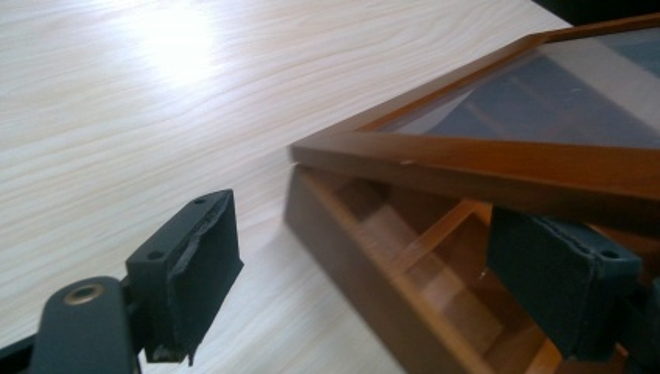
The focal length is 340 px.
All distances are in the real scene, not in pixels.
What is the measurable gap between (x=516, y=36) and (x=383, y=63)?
0.710 ft

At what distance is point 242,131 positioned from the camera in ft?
0.77

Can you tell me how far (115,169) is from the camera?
198 millimetres

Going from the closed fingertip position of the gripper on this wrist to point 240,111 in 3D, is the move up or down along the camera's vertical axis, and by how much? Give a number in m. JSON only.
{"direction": "up", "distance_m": 0.061}

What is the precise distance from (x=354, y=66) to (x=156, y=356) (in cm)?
28.9

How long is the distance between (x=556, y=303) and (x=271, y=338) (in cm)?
12.9

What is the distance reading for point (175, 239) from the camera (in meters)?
0.06

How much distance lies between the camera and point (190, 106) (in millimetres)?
238

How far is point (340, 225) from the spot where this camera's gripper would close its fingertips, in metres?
0.04

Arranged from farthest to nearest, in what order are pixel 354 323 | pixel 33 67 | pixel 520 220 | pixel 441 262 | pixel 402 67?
pixel 402 67, pixel 33 67, pixel 441 262, pixel 354 323, pixel 520 220

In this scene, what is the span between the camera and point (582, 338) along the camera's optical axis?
0.219 ft

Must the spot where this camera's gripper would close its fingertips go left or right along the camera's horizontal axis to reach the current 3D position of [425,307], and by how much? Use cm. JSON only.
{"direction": "right", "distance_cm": 2.8}

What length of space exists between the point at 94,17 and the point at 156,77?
87mm

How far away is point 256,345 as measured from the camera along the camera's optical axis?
0.525 feet

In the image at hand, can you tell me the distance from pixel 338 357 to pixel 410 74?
0.838 feet

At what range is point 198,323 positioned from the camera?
2.71 inches

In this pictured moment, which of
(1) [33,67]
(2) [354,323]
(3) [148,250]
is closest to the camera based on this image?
(3) [148,250]

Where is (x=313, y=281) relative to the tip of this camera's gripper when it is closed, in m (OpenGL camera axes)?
(-0.019, -0.045, -0.072)

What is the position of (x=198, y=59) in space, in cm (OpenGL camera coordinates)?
(-10.4, 10.1, -26.8)

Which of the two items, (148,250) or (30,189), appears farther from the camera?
(30,189)

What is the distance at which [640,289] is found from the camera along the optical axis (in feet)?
0.21

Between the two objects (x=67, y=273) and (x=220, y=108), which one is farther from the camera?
(x=220, y=108)

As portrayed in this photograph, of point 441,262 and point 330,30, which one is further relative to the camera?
point 330,30

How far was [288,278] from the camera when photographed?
0.18 metres

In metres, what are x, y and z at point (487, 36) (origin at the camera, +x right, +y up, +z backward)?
(0.191, 0.179, -0.400)

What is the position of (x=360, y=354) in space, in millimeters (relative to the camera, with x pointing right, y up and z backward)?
(16, -84, -168)
